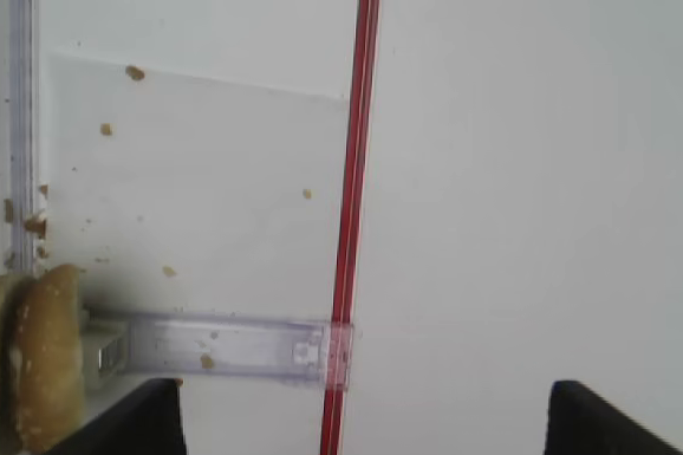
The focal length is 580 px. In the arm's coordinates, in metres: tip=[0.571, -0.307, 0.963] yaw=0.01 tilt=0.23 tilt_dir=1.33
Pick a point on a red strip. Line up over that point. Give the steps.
Red strip: pixel (351, 253)
Where the gripper would land: (341, 269)
Error right in the picture ≈ 0.005 m
Error up in the picture ≈ 0.009 m
Picture right, in the arm's axes = (cos(yaw), sin(yaw)) = (cos(0.01), sin(0.01)) = (1.000, 0.010)
Picture up, in the arm's axes = (-sin(yaw), cos(yaw)) = (-0.010, 1.000)
Move = error right × picture right + error up × picture up = 0.005 × (1.000, 0.010) + 0.009 × (-0.010, 1.000) = (0.005, 0.009) m
Target = tip + move = (0.571, -0.307) + (0.005, 0.009) = (0.576, -0.298) m
Length of the move = √(0.005² + 0.009²) = 0.010 m
Already lined up (within 0.02 m)? 0.010 < 0.02, so yes
